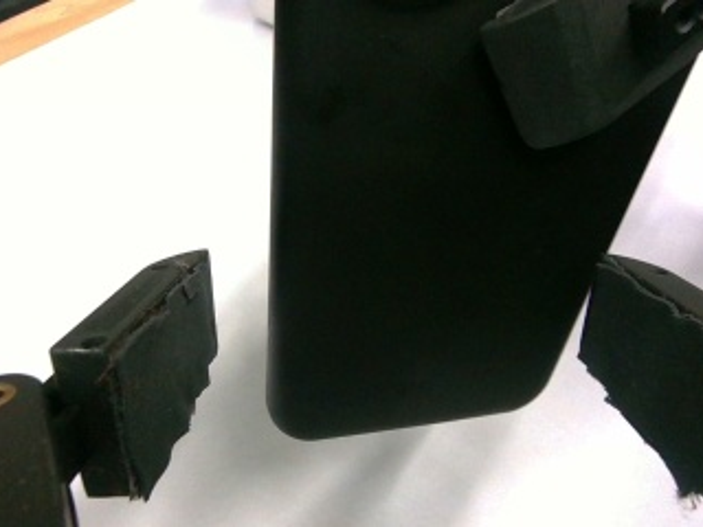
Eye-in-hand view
Question: How far does the case seen at column 418, row 220 sit from the point at column 341, row 352?
Options: 4.5 centimeters | 3.1 centimeters
Answer: 3.1 centimeters

Question: For this image, is the case seen at column 418, row 220 less than 18 centimeters away from the camera?
Options: No | Yes
Answer: Yes

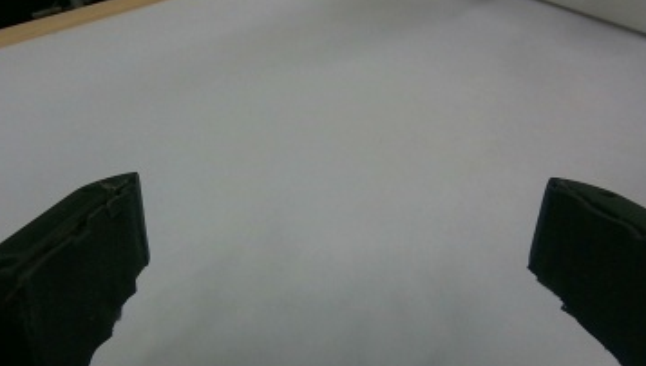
Question: How far does the point at column 294, row 51 sit from the point at column 4, row 209?
Options: 22.2 centimeters | 11.0 centimeters
Answer: 22.2 centimeters

Question: For this image, is the point at column 152, row 339 less than 11 centimeters away from the camera?
Options: No | Yes
Answer: No

